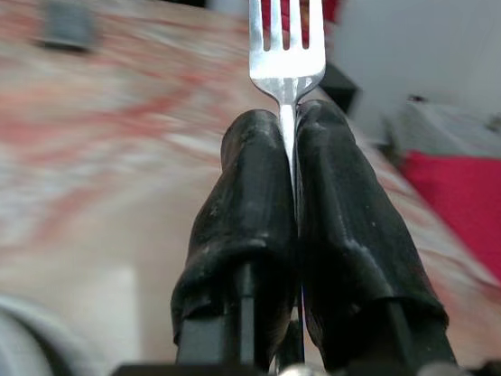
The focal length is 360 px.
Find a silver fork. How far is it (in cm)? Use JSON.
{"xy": [285, 73], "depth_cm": 10.8}
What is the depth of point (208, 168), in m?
0.318
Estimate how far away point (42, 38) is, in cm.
41.4
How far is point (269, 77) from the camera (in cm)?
10.7
